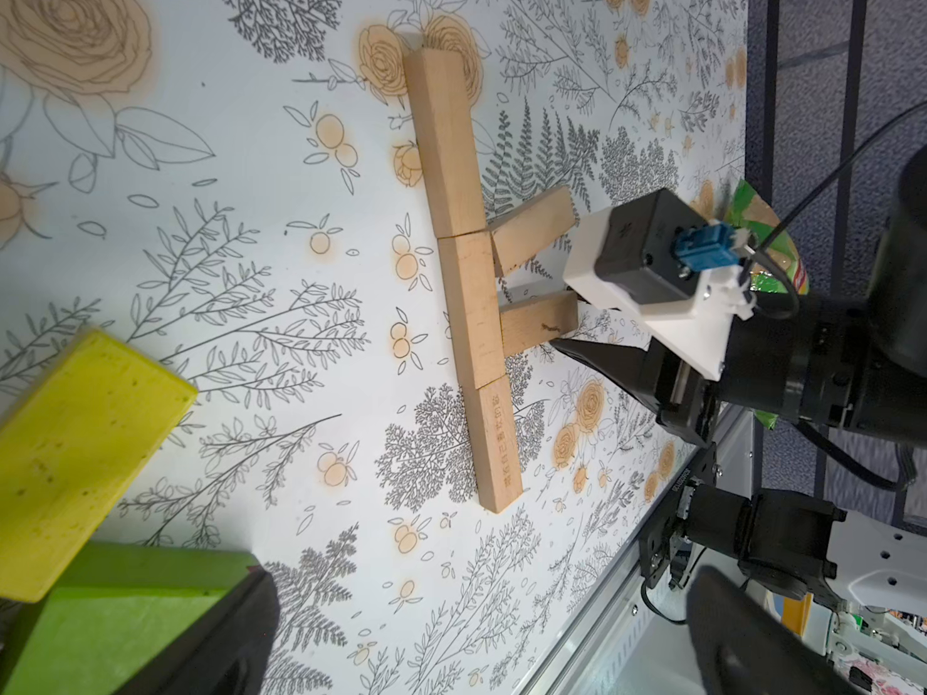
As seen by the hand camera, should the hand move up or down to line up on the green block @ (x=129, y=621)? It's down.
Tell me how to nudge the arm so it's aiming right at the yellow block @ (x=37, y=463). Translate 105 millimeters to the left and 19 millimeters up.
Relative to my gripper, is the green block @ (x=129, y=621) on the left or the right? The green block @ (x=129, y=621)? left.
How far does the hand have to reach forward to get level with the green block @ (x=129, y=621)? Approximately 10 millimeters.
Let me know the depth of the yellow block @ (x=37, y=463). Somewhere near 101 millimeters.
